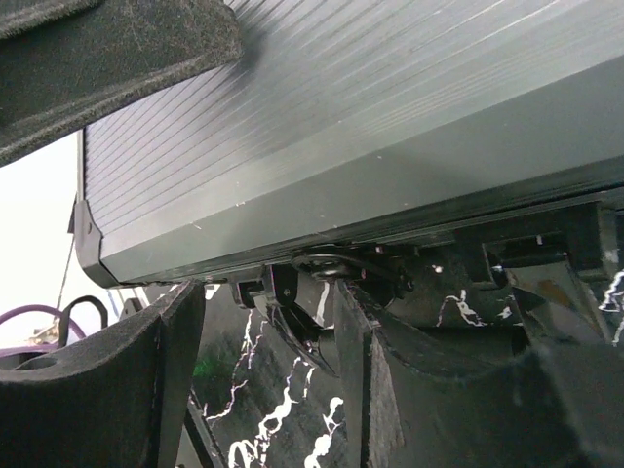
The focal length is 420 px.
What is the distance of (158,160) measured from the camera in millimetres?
165

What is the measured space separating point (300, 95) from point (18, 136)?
67mm

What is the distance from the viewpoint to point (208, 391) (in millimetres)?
310

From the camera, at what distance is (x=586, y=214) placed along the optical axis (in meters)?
0.103

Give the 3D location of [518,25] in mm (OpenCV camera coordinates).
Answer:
(34, -34, 71)

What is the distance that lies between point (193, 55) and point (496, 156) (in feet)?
0.248

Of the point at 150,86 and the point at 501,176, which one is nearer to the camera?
the point at 501,176

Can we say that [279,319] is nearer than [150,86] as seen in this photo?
No

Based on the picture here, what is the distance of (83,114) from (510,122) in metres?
0.092

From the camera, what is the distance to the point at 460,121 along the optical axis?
0.076 meters

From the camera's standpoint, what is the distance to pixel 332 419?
22.3cm

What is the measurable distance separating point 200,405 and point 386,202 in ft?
0.927

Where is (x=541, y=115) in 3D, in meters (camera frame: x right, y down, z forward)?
(0.036, -0.019, 0.069)

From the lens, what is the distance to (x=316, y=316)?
0.773 feet

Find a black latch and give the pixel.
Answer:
[282,284]

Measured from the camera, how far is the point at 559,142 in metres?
0.070

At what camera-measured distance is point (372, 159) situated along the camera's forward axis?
9.0 centimetres

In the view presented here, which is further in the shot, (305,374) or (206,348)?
(206,348)
